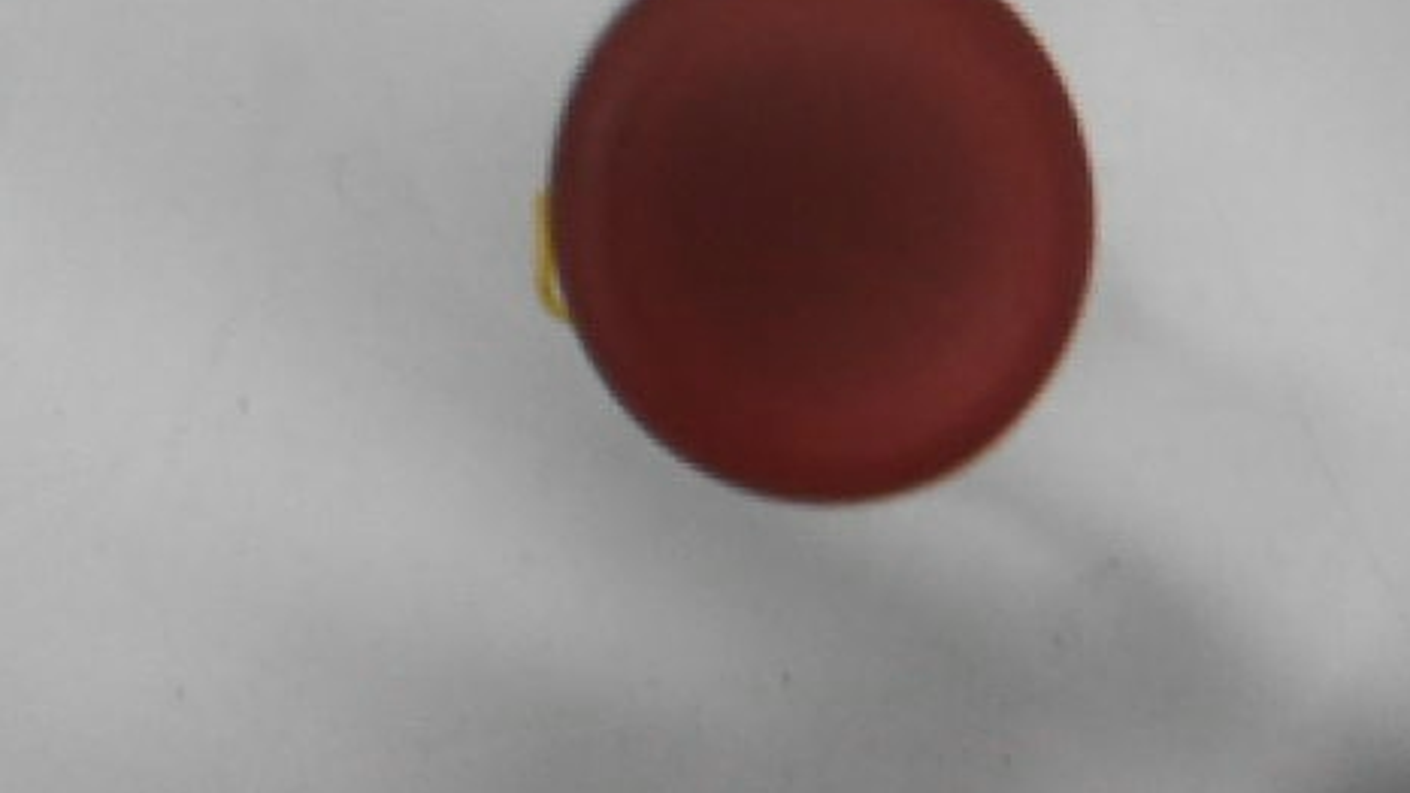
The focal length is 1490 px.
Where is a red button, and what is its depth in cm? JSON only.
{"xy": [818, 210], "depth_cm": 10.4}
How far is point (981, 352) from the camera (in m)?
0.108
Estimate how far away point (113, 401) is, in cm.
17.2
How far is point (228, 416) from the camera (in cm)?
17.3
